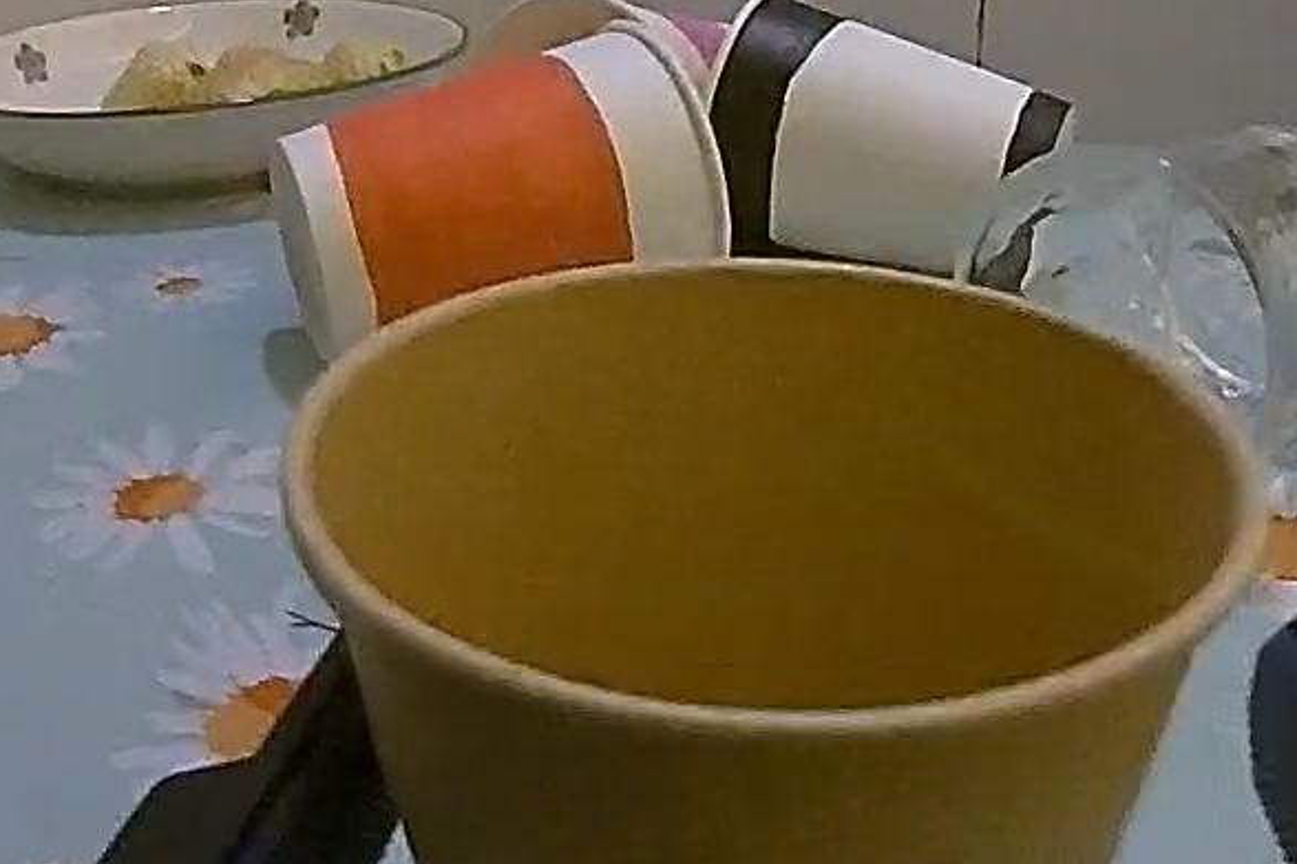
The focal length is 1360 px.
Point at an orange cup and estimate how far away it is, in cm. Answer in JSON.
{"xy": [575, 153], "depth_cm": 29.4}
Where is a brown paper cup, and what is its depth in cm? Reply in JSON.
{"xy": [772, 610], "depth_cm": 12.9}
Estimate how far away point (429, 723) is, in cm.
7.4
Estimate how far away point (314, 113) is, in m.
0.401
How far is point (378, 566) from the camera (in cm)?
9.7
